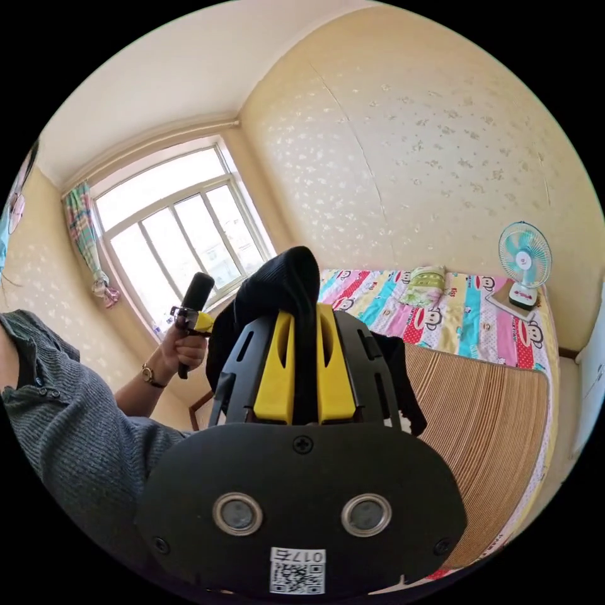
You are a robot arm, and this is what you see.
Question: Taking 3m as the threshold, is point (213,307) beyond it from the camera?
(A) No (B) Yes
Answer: A

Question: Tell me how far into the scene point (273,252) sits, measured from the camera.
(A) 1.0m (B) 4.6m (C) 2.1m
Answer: C

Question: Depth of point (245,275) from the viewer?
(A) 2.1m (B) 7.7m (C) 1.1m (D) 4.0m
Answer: A

